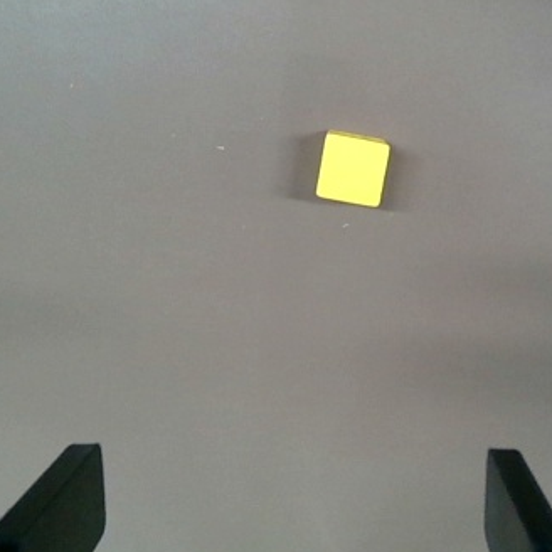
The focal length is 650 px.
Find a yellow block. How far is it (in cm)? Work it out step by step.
Location: (352, 159)
Edges: (347, 203), (359, 135)
Size in pixels = √((359 - 347)² + (203 - 135)²) = 69 px
Real size ≈ 5.3 cm
Depth = focal length · real size / size in pixels = 650 · 5.3 / 69 = 49.9 cm
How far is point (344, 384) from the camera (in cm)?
58.9
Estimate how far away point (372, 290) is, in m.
0.570
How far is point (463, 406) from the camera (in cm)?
59.4
